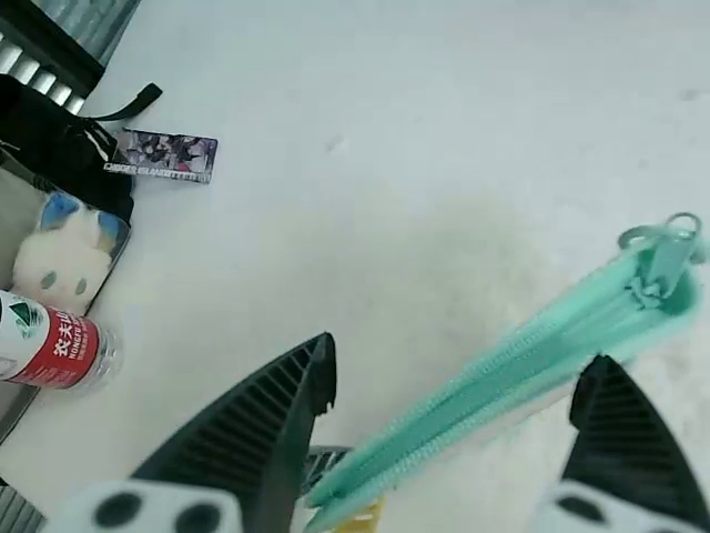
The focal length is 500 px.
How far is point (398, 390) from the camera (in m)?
0.36
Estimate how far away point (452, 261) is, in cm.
38.5
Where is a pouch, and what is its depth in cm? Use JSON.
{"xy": [521, 362], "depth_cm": 15.7}
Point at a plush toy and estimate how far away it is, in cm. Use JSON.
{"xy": [61, 252], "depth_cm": 44.8}
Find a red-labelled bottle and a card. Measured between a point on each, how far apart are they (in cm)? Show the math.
Red-labelled bottle: at (50, 340), depth ≈ 39.8 cm
Card: at (161, 154), depth ≈ 50.2 cm
Offset across the image ≈ 17.6 cm
Depth offset = 50.2 - 39.8 = 10.4 cm
Straight-line distance = √(offset across the image² + depth offset²) = √(17.6² + 10.4²) = 20.4 cm
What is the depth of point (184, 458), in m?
0.09
